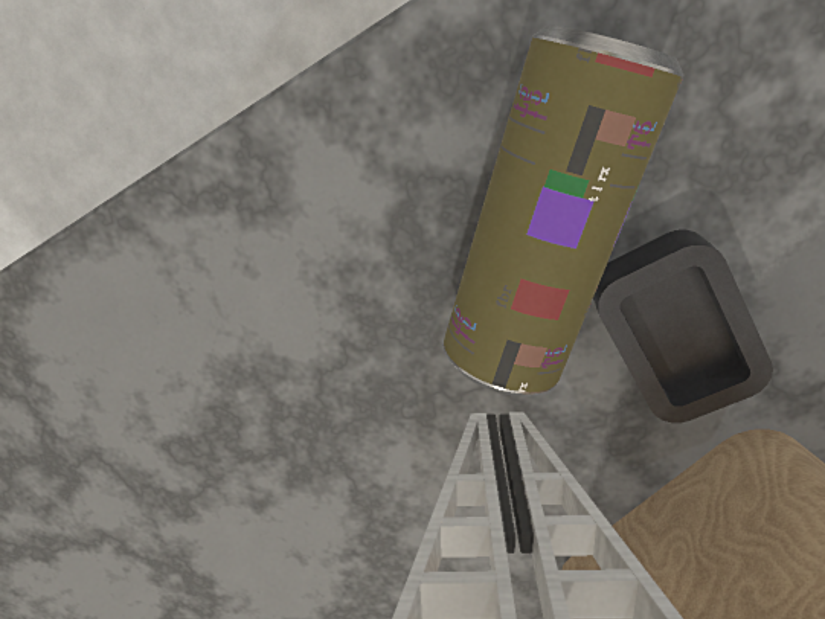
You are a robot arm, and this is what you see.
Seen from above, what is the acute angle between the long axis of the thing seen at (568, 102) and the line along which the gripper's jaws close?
74°
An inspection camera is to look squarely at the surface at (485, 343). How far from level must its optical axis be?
64°
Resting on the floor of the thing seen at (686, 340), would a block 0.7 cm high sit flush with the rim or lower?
yes
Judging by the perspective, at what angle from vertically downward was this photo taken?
26°
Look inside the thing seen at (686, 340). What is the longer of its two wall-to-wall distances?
6.1 cm
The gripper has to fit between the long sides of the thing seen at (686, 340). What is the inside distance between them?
3.6 cm
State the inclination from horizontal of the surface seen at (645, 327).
0°
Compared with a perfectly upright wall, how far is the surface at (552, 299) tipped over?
75°
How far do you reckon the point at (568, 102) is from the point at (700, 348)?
13.8 cm
